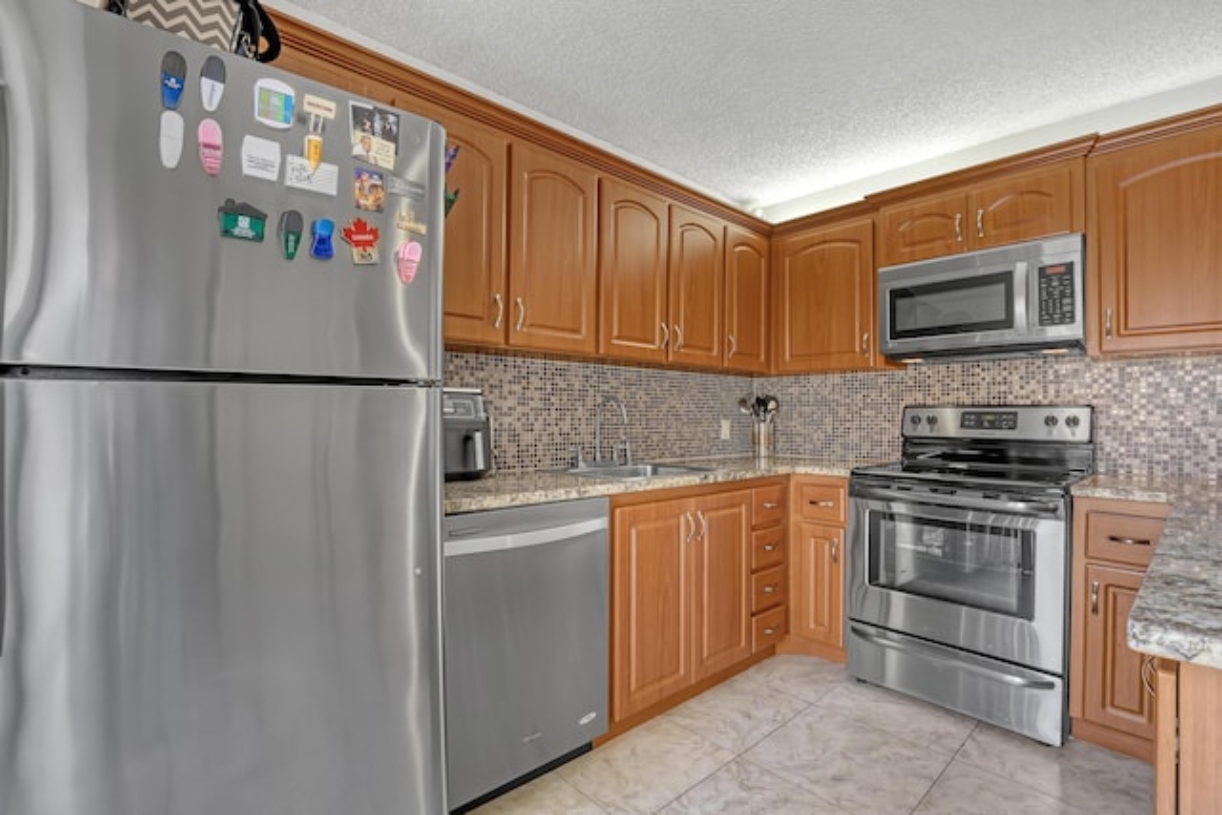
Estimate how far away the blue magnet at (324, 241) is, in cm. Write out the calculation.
Opposite edges: (323, 217), (322, 260)
Physical size: about 7.7 cm
Size in pixels = sqrt((323 - 322)^2 + (260 - 217)^2) = 43 px
Focal length: about 610 px
Depth = focal length * physical size / size in pixels = 610 * 7.7 / 43 = 109.2 cm
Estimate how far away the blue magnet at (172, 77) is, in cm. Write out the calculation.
Opposite edges: (173, 51), (173, 110)
Physical size: about 9.0 cm
Size in pixels = 110 - 51 = 59 px
Depth = focal length * physical size / size in pixels = 610 * 9.0 / 59 = 93.1 cm
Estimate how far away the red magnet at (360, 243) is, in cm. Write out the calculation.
Opposite edges: (360, 217), (360, 264)
Physical size: about 9.0 cm
Size in pixels = 264 - 217 = 47 px
Depth = focal length * physical size / size in pixels = 610 * 9.0 / 47 = 116.8 cm
